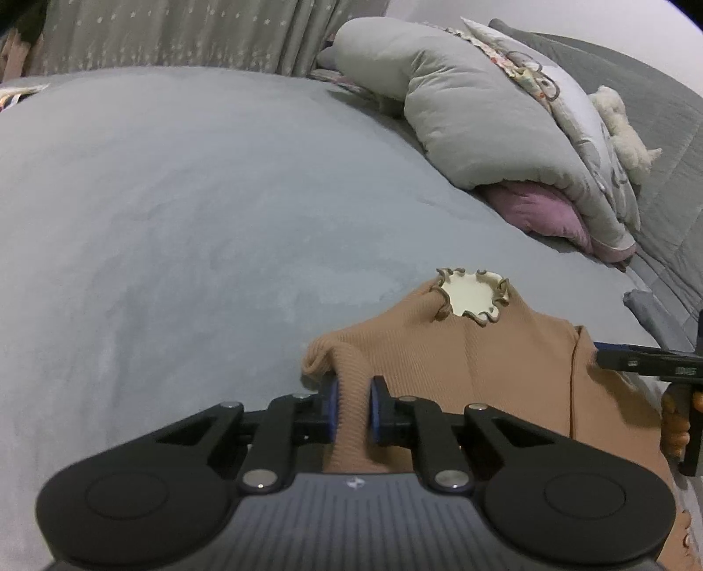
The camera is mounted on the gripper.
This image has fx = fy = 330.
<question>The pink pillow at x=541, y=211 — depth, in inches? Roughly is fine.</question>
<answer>Somewhere near 18 inches.</answer>
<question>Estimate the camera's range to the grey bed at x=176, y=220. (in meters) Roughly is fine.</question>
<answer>About 0.22 meters from the camera.</answer>
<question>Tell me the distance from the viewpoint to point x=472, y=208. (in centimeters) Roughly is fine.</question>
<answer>47 centimeters from the camera.</answer>
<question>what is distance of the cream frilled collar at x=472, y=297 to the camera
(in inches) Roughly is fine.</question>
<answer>The depth is 10 inches.</answer>
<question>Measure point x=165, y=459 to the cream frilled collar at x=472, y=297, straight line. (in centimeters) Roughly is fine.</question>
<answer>It's about 25 centimeters.</answer>
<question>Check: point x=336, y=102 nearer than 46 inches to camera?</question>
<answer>yep</answer>
